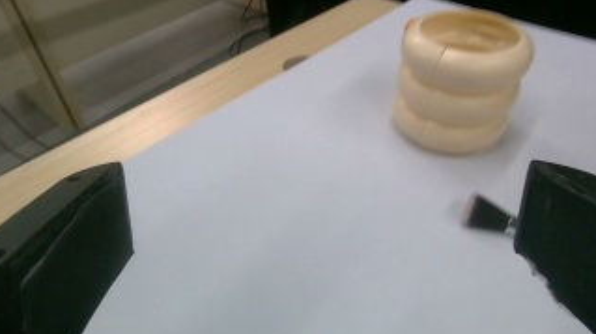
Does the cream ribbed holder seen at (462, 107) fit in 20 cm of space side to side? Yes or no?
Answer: Yes.
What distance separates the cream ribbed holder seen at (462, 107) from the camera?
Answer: About 32.1 cm.
